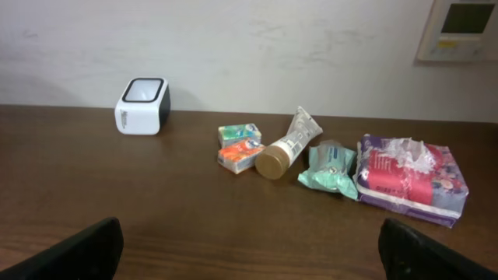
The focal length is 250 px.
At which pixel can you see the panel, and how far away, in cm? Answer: column 464, row 28, 50 cm
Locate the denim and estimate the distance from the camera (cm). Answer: Not in view
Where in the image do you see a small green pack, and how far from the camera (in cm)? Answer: column 238, row 134, 48 cm
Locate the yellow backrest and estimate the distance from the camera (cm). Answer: Not in view
